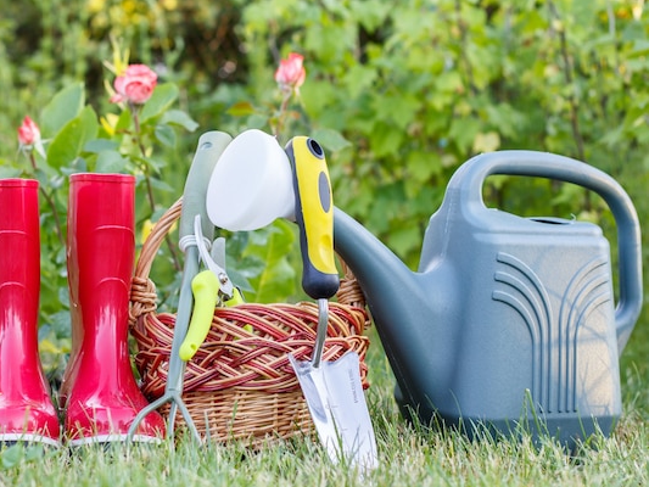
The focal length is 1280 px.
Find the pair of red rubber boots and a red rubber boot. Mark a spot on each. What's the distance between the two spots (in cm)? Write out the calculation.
Pair of red rubber boots: pixel (91, 314), depth: about 148.7 cm
Red rubber boot: pixel (104, 312), depth: about 148.3 cm
Gap across the image: about 1.5 cm
Depth gap = 148.7 - 148.3 = 0.4 cm
Total distance = sqrt(gap across the image^2 + depth gap^2) = sqrt(1.5^2 + 0.4^2) = 1.6 cm
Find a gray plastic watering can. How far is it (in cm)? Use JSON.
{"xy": [507, 307], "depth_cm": 148.2}
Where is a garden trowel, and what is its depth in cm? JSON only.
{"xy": [322, 285], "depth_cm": 137.6}
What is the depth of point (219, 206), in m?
1.414
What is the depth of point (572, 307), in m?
1.502
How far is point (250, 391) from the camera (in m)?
1.452
